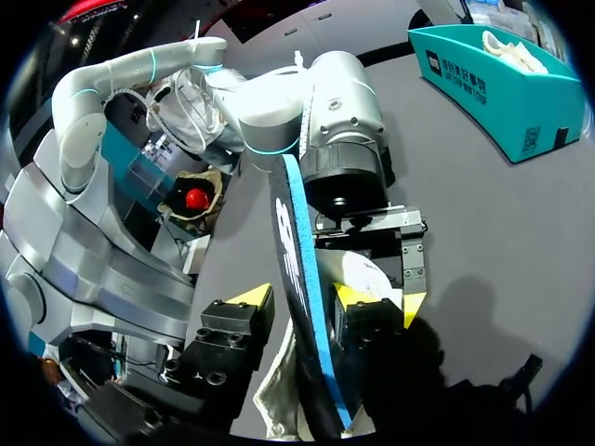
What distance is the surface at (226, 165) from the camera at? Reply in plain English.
From the lens, the surface at (226, 165) is about 1425 millimetres away.
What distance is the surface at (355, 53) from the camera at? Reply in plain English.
From the lens, the surface at (355, 53) is about 1594 millimetres away.
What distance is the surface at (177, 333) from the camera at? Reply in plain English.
From the lens, the surface at (177, 333) is about 538 millimetres away.
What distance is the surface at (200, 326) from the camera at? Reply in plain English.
From the lens, the surface at (200, 326) is about 306 millimetres away.
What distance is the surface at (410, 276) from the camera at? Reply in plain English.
From the lens, the surface at (410, 276) is about 146 millimetres away.
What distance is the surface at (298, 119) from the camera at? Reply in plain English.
From the lens, the surface at (298, 119) is about 256 millimetres away.
